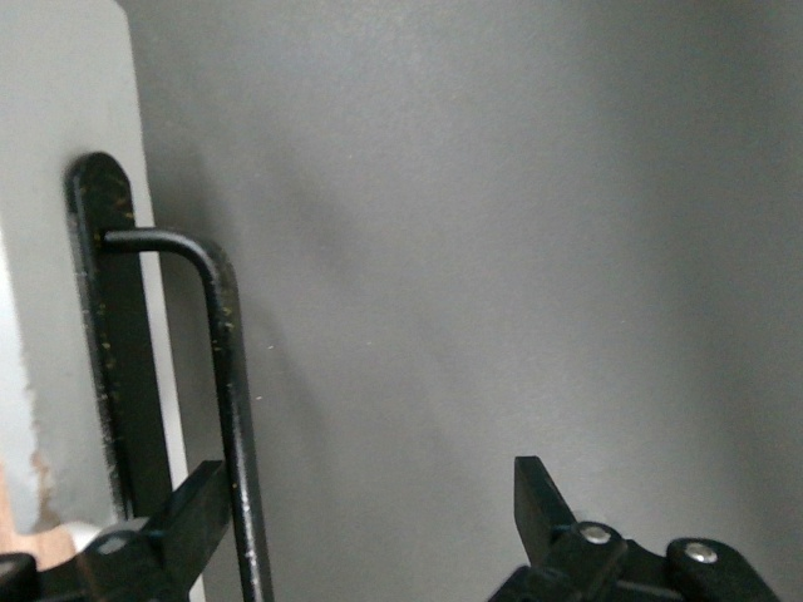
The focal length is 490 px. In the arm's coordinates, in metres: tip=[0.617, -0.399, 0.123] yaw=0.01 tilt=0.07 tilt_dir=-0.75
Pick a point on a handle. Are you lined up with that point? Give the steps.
Handle: pixel (227, 415)
Where the gripper would land: (377, 379)
Offset right in the image ≈ -0.044 m
Offset up in the image ≈ 0.033 m, ignoring height (the point only appears below the landing spot because of the viewpoint)
Image right, in the arm's axes = (cos(yaw), sin(yaw)) = (cos(0.01), sin(0.01)) = (1.000, 0.010)
Image up, in the arm's axes = (-sin(yaw), cos(yaw)) = (-0.010, 1.000)
Move = offset right × image right + offset up × image up = -0.044 × (1.000, 0.010) + 0.033 × (-0.010, 1.000) = (-0.044, 0.033) m
New position = tip + move = (0.617, -0.399) + (-0.044, 0.033) = (0.573, -0.366) m
Distance to move = √((-0.044)² + 0.033²) = 0.055 m
Lined up (within 0.02 m)? 0.055 ≥ 0.02, so no
